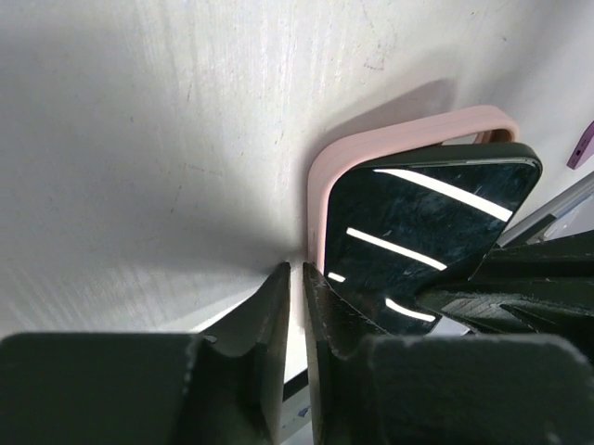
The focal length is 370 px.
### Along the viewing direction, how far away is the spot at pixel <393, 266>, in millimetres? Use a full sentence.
Relative to the camera, the spot at pixel <393, 266> sits at a depth of 148 mm.

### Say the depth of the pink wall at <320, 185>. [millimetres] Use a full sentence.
The z-distance from the camera to the pink wall at <320, 185> is 110 mm.

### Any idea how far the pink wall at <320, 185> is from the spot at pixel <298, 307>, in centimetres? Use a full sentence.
A straight line from the pink wall at <320, 185> to the spot at pixel <298, 307> would be 8.8 cm long.

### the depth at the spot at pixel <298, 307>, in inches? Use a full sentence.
Measured from the camera, the spot at pixel <298, 307> is 7.1 in away.

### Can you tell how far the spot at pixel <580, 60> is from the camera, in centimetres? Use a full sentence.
The spot at pixel <580, 60> appears at a camera distance of 18.9 cm.

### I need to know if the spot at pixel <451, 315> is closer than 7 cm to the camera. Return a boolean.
false

